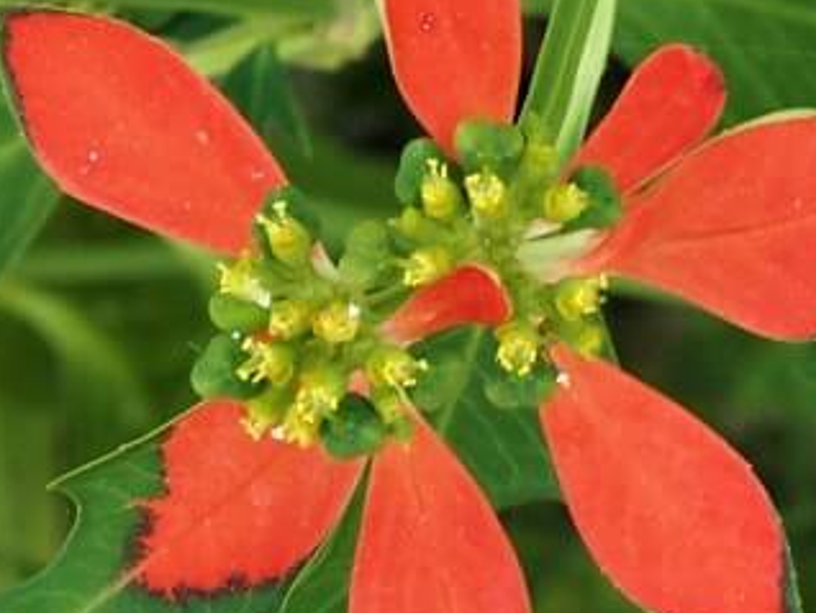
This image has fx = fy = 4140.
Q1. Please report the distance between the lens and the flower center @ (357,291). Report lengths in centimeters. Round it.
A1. 36 cm

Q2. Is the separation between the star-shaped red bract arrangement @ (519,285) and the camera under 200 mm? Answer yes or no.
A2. no

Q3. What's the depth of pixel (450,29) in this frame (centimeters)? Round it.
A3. 36 cm

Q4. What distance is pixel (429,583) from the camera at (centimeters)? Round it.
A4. 36 cm

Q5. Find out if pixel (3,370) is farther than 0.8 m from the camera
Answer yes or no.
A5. no

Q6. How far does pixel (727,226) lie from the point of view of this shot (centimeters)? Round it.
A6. 36 cm

